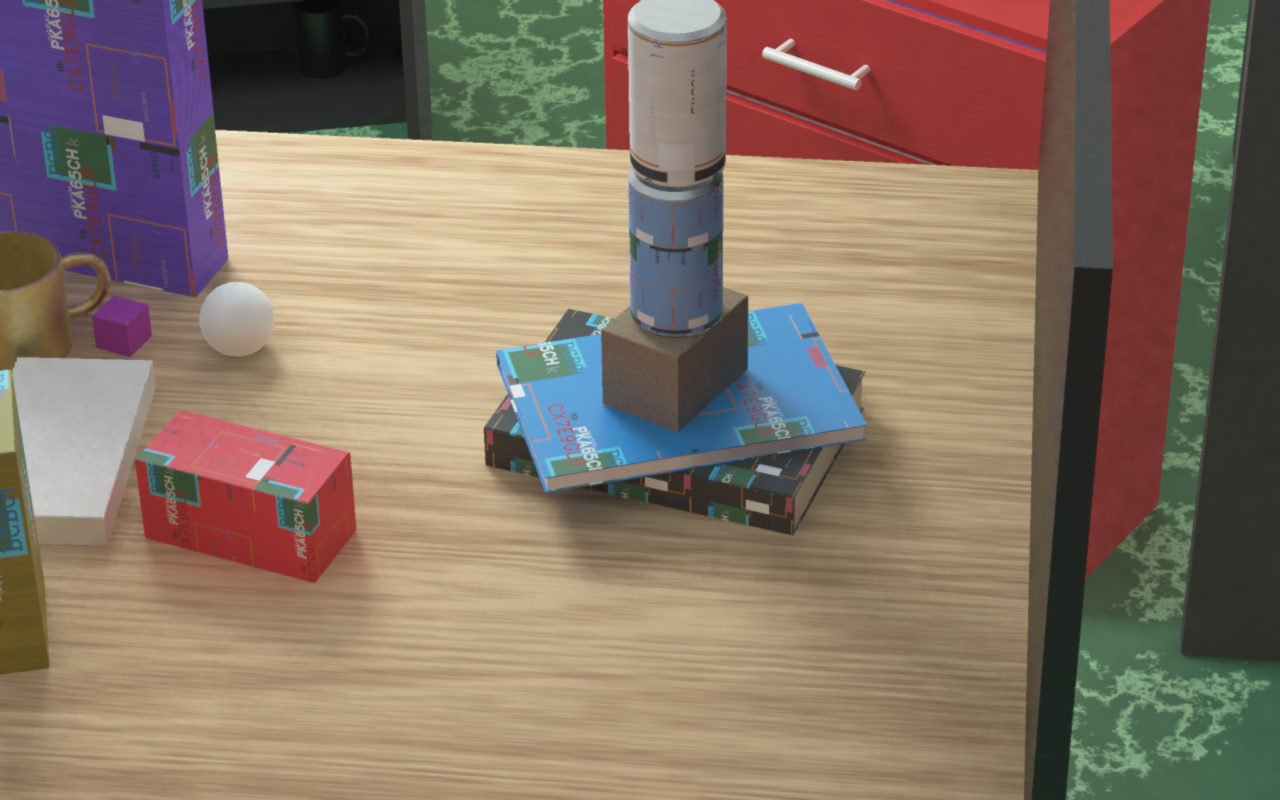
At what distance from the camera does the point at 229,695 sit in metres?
2.154

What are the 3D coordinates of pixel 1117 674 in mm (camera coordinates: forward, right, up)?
(3245, 479, -276)

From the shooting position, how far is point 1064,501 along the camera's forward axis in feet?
5.824

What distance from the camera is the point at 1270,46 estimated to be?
2847 millimetres

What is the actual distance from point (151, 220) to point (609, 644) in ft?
1.855

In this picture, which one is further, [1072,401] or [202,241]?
[202,241]

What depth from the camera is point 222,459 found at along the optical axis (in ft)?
7.376

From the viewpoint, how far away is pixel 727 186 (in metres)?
2.659

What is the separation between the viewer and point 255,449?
2.257 m

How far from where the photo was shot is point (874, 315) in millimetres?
2506

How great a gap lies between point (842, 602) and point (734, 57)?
3.532 feet

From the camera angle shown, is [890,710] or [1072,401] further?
[890,710]

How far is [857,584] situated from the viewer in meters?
2.241

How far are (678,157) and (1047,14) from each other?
0.895 meters

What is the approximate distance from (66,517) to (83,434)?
3.81 inches

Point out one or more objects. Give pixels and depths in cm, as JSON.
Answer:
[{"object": "can", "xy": [677, 91], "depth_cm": 216.5}, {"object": "block", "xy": [122, 326], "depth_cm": 245.5}]

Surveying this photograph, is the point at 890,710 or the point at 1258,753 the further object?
the point at 1258,753

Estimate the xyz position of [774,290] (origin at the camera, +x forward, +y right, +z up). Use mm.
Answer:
(2535, 105, 86)
